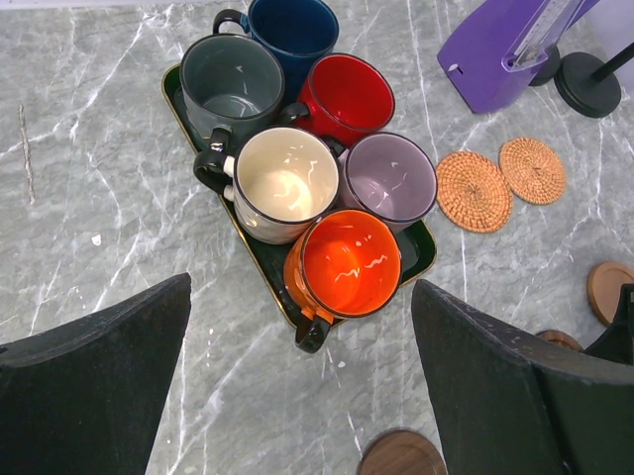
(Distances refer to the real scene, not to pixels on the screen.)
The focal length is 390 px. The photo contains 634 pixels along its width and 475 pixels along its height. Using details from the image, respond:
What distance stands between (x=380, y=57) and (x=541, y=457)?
1.710 feet

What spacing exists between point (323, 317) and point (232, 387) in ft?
0.377

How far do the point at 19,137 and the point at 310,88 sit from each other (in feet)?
0.925

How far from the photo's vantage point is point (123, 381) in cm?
9.9

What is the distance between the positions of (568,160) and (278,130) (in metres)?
0.433

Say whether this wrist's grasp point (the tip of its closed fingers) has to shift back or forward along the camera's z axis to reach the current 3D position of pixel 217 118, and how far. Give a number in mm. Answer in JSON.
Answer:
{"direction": "forward", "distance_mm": 174}

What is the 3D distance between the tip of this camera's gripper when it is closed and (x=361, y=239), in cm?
22.0

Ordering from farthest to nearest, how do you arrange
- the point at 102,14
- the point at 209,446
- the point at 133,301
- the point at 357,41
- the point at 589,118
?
the point at 589,118 > the point at 357,41 > the point at 102,14 > the point at 209,446 > the point at 133,301

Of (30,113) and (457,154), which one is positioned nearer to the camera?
(30,113)

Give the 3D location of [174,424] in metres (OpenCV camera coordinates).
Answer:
(-0.120, 0.157, 0.327)

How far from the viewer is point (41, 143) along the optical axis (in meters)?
0.369

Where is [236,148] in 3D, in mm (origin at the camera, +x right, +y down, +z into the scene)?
(-70, -81, 342)

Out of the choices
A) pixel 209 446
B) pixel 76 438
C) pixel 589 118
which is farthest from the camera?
pixel 589 118

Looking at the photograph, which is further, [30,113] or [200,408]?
[30,113]

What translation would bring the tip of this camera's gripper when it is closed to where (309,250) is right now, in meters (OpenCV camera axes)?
(0.000, -0.007, 0.230)

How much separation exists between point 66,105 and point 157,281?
0.205 meters

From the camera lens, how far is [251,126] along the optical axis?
333 millimetres

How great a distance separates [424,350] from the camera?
13.0 cm

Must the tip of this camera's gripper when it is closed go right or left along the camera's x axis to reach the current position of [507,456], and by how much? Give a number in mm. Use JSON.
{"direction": "right", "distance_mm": 44}

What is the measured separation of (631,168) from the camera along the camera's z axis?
55.8cm

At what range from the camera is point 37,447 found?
0.233 ft

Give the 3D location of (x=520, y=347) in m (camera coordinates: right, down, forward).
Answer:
(0.043, 0.023, 0.081)

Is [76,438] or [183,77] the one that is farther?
[183,77]

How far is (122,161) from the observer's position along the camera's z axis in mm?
383

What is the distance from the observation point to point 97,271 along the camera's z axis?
0.348 metres

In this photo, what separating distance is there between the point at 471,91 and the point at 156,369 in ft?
1.682

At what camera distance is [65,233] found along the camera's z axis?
13.82 inches
